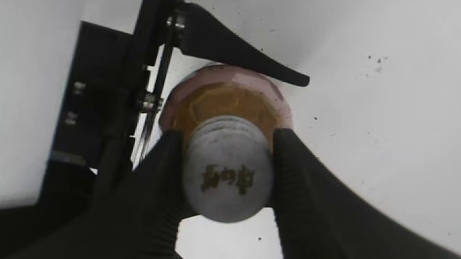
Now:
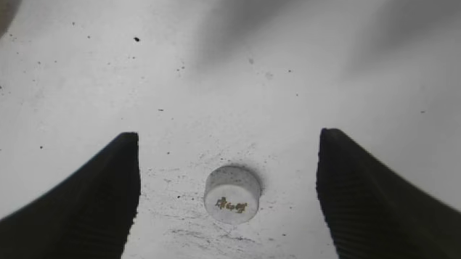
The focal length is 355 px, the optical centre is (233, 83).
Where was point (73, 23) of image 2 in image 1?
[289, 94]
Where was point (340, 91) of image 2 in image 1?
[411, 132]
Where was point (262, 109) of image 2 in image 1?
[373, 142]
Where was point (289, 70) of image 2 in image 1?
[388, 121]
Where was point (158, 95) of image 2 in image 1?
[321, 133]
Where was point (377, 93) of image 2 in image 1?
[427, 133]
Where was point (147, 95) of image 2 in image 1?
[315, 133]
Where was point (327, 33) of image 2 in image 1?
[406, 103]
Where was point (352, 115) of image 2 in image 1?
[416, 145]
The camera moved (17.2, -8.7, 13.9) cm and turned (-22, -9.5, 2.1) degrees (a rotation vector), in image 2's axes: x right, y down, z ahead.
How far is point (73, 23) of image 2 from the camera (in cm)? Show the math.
Match in image 1: (289, 94)
Lens distortion: small
Corrected for the turn = (289, 94) rotated by (22, 9.5, -2.1) degrees = (356, -54)
Disparity in x = 356 - 73 = 283 px
Pixels from centre = 356 - 233 = 123 px
Depth = (focal length × move right - pixels from centre × move ahead) / disparity = (355 × 17.2 - 123 × 13.9) / 283 = (6106 - 1709.7) / 283 = 4396.3 / 283 = 15.5 cm
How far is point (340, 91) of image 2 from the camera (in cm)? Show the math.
Match in image 1: (411, 132)
Lens distortion: small
Corrected for the turn = (411, 132) rotated by (22, 9.5, -2.1) degrees = (498, -18)
Disparity in x = 498 - 340 = 158 px
Pixels from centre = 498 - 233 = 265 px
Depth = (focal length × move right - pixels from centre × move ahead) / disparity = (355 × 17.2 - 265 × 13.9) / 158 = (6106 - 3683.5) / 158 = 2422.5 / 158 = 15.3 cm
